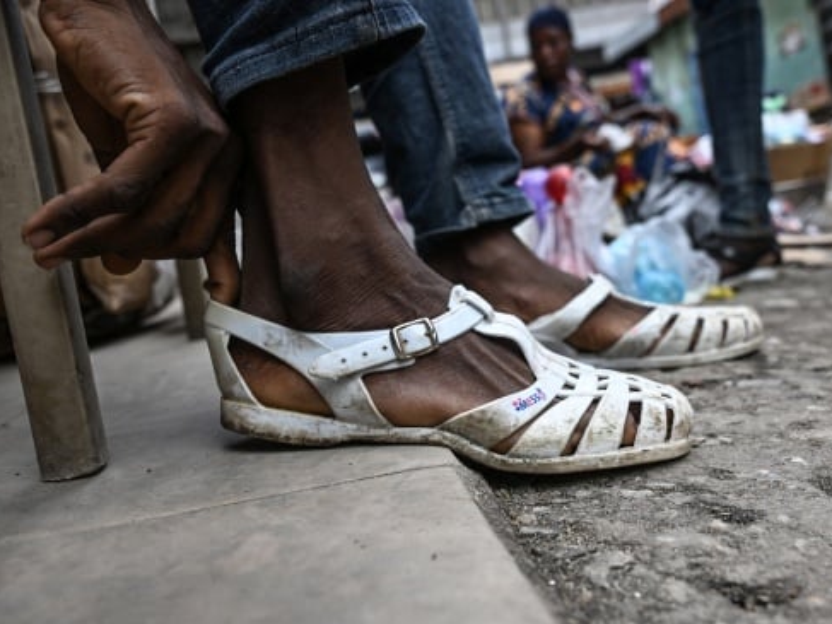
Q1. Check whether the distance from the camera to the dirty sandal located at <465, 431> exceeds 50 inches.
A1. no

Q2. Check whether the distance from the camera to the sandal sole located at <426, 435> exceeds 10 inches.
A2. yes

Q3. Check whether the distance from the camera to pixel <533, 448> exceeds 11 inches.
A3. yes

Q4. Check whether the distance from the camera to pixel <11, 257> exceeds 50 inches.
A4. no

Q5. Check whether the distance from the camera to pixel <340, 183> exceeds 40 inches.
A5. no

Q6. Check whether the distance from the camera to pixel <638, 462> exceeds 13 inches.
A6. yes

